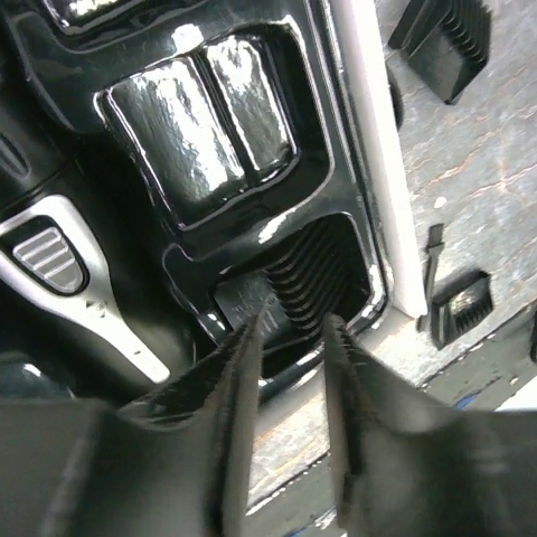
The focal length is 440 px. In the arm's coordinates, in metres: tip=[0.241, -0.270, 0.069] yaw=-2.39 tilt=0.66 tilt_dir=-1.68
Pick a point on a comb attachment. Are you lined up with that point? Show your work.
Comb attachment: at (312, 270)
Spot straight below the gripper: (272, 306)
Error right in the image ≈ 0.014 m
Error up in the image ≈ 0.013 m
Image right, in the arm's axes = (cos(yaw), sin(yaw)) = (cos(-2.39), sin(-2.39)) = (-0.731, -0.683)
Image up, in the arm's axes = (-sin(yaw), cos(yaw)) = (0.683, -0.731)
Move = error right × image right + error up × image up = 0.014 × (-0.731, -0.683) + 0.013 × (0.683, -0.731) = (-0.001, -0.019) m
Goal = tip + move = (0.241, -0.270) + (-0.001, -0.019) = (0.240, -0.289) m
Length of the move = √((-0.001)² + (-0.019)²) = 0.019 m
Lined up (within 0.02 m)? 0.019 < 0.02, so yes
